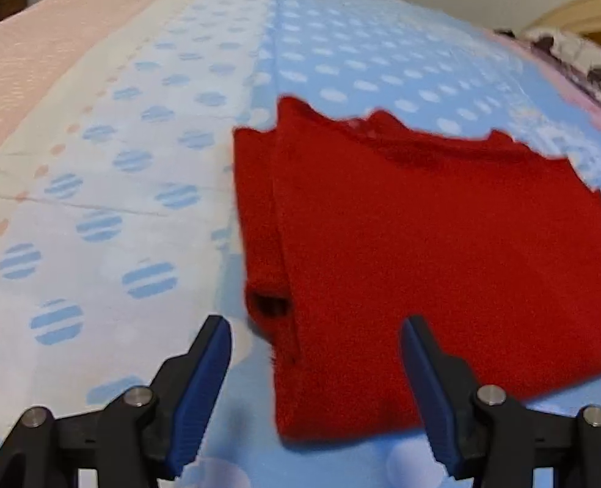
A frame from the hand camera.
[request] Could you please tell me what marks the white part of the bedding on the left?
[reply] Blue striped dots
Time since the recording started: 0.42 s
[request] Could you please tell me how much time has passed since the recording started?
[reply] 0.42 s
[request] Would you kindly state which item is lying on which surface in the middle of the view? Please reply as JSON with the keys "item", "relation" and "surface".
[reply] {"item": "red garment", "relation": "on", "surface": "patterned bedding"}
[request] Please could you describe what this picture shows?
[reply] A folded red garment lies on light blue and white patterned bedding, with two black and blue gripper fingers in the foreground.
[request] Depth of the red knitted sweater at pixel (448, 251) from the viewer? (in mm)
[reply] 221 millimeters
[request] How far away from the viewer does the point at (493, 319) sit? (in mm)
[reply] 190 millimeters
[request] Between the point at (115, 283) and the red knitted sweater at pixel (448, 251), how far is it? (in mm)
[reply] 198 millimeters
